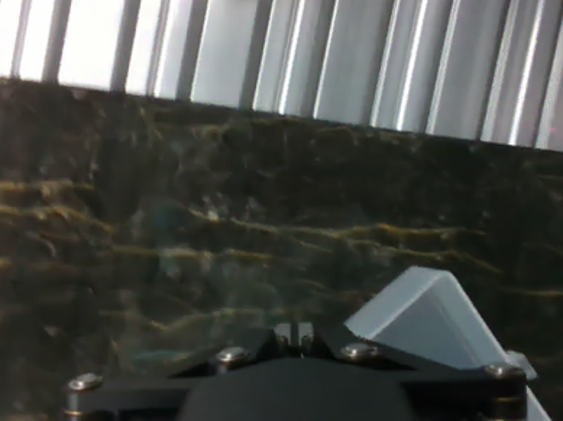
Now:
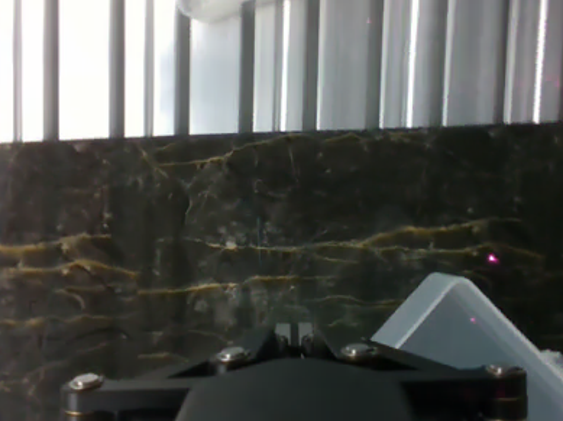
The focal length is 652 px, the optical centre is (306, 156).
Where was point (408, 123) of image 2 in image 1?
[398, 127]
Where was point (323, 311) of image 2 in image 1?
[290, 294]
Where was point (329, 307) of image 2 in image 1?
[296, 290]
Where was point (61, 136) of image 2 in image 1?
[60, 80]
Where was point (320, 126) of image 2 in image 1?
[317, 115]
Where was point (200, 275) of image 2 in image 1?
[177, 240]
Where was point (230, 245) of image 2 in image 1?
[212, 215]
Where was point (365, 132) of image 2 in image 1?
[358, 127]
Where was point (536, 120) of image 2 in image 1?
[512, 143]
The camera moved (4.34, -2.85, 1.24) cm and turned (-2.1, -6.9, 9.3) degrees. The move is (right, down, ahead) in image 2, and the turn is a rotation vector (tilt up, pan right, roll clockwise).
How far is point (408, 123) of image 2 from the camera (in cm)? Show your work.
In image 1: (398, 127)
Lens distortion: small
Corrected for the turn = (398, 127) rotated by (2.1, 6.9, -9.3) degrees = (472, 81)
Shift in x = 472 - 408 = 64 px
Pixels from centre = 472 - 306 = 166 px
Depth = (focal length * move right - pixels from centre * move ahead) / shift = (652 * 4.34 - 166 * 1.24) / 64 = (2829.68 - 205.84) / 64 = 2623.84 / 64 = 41.0 cm
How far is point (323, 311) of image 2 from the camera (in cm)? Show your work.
In image 1: (290, 294)
Lens distortion: small
Corrected for the turn = (290, 294) rotated by (2.1, 6.9, -9.3) degrees = (389, 264)
Shift in x = 389 - 323 = 66 px
Pixels from centre = 389 - 306 = 83 px
Depth = (focal length * move right - pixels from centre * move ahead) / shift = (652 * 4.34 - 83 * 1.24) / 66 = (2829.68 - 102.92) / 66 = 2726.76 / 66 = 41.3 cm
